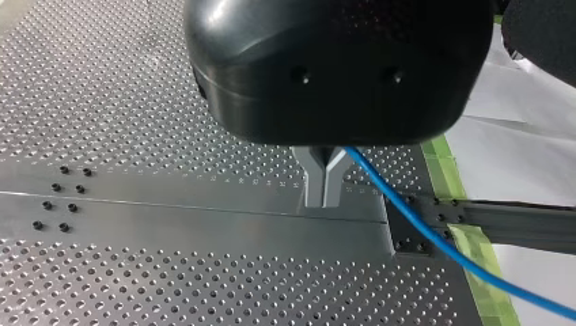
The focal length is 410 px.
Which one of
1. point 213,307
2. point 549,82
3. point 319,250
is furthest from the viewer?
point 549,82

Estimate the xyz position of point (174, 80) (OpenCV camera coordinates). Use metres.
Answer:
(-0.206, -0.166, 0.721)

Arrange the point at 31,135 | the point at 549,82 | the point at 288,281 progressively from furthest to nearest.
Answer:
1. the point at 549,82
2. the point at 31,135
3. the point at 288,281

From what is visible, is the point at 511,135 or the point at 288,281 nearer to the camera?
the point at 288,281

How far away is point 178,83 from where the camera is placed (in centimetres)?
71.7

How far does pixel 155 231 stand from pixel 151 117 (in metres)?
0.22

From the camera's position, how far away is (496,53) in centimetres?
100.3

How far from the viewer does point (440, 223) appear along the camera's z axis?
595 mm

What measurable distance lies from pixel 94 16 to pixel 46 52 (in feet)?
0.46

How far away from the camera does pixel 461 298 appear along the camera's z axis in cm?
52.0

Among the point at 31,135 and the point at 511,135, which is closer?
the point at 31,135

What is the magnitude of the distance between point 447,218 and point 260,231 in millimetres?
276

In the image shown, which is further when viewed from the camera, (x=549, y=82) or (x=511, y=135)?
(x=549, y=82)

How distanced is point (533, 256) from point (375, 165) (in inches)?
9.93

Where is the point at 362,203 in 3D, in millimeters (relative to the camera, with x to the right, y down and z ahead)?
(101, 39, 598)

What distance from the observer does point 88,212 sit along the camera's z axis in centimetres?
52.3

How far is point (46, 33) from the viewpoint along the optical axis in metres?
0.76

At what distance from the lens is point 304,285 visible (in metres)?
0.50

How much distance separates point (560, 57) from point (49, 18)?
1070 mm

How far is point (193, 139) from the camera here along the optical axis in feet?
2.08

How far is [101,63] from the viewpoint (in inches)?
28.42

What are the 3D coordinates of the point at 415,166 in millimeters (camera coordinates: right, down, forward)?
(197, -15, 666)

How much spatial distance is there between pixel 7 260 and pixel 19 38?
1.512 ft
